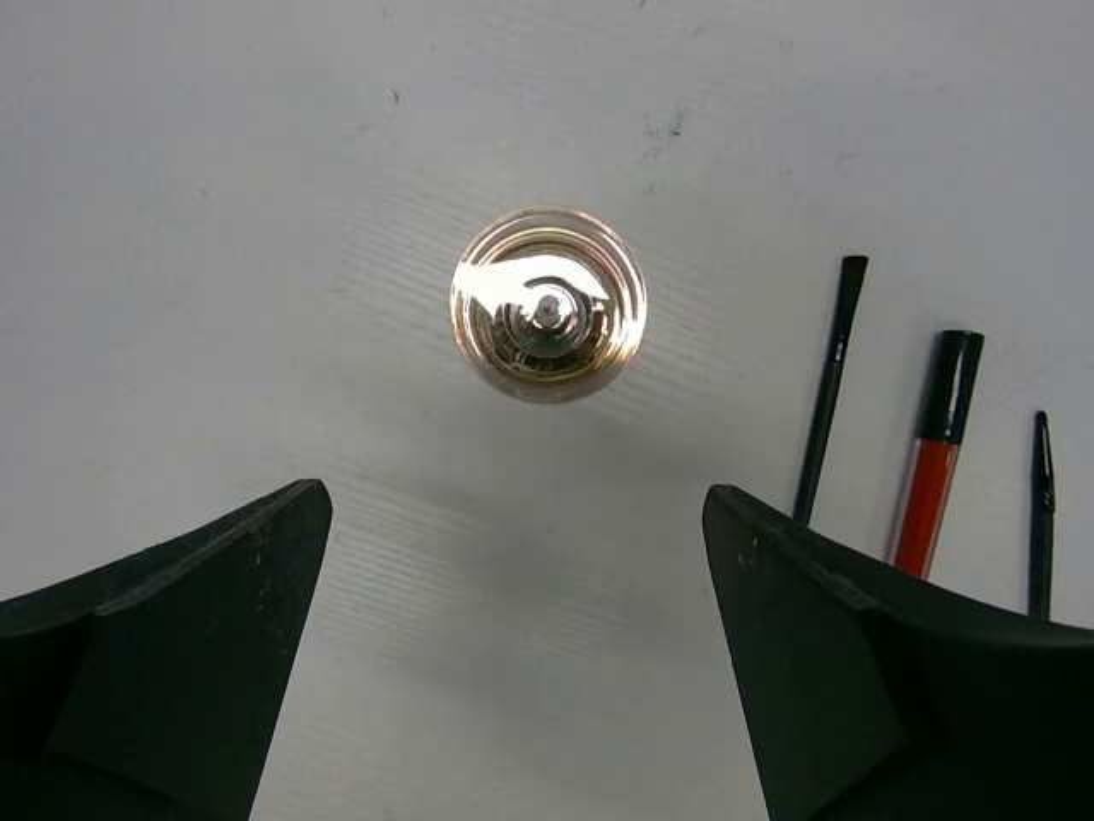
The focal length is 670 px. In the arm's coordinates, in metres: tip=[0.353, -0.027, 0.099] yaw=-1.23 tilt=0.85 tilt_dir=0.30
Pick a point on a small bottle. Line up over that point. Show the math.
Small bottle: at (549, 305)
Going straight down, the gripper lands at: (514, 462)
Offset right in the image: about 0.012 m
Offset up in the image: about 0.054 m
Image right, in the arm's axes = (cos(yaw), sin(yaw)) = (cos(-1.23), sin(-1.23)) = (0.334, -0.942)
Image up, in the arm's axes = (-sin(yaw), cos(yaw)) = (0.942, 0.334)
Move = offset right * image right + offset up * image up = 0.012 * (0.334, -0.942) + 0.054 * (0.942, 0.334) = (0.055, 0.007) m
Target = tip + move = (0.353, -0.027) + (0.055, 0.007) = (0.408, -0.020) m
Length of the move = sqrt(0.055^2 + 0.007^2) = 0.055 m
Lined up already (within 0.02 m)? 0.055 >= 0.02, so no
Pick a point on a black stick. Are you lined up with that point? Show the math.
Black stick: at (829, 390)
Going straight down, the gripper lands at: (514, 462)
Offset right in the image: about 0.109 m
Offset up in the image: about 0.025 m
Image right, in the arm's axes = (cos(yaw), sin(yaw)) = (cos(-1.23), sin(-1.23)) = (0.334, -0.942)
Image up, in the arm's axes = (-sin(yaw), cos(yaw)) = (0.942, 0.334)
Move = offset right * image right + offset up * image up = 0.109 * (0.334, -0.942) + 0.025 * (0.942, 0.334) = (0.060, -0.094) m
Target = tip + move = (0.353, -0.027) + (0.060, -0.094) = (0.413, -0.121) m
Length of the move = sqrt(0.060^2 + (-0.094)^2) = 0.112 m
Lined up (within 0.02 m)? 0.112 >= 0.02, so no
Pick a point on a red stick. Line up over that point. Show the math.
Red stick: at (932, 454)
Going straight down, the gripper lands at: (514, 462)
Offset right in the image: about 0.141 m
Offset up in the image: about 0.003 m
Image right, in the arm's axes = (cos(yaw), sin(yaw)) = (cos(-1.23), sin(-1.23)) = (0.334, -0.942)
Image up, in the arm's axes = (-sin(yaw), cos(yaw)) = (0.942, 0.334)
Move = offset right * image right + offset up * image up = 0.141 * (0.334, -0.942) + 0.003 * (0.942, 0.334) = (0.050, -0.132) m
Target = tip + move = (0.353, -0.027) + (0.050, -0.132) = (0.403, -0.159) m
Length of the move = sqrt(0.050^2 + (-0.132)^2) = 0.141 m
Lined up already (within 0.02 m)? 0.141 >= 0.02, so no
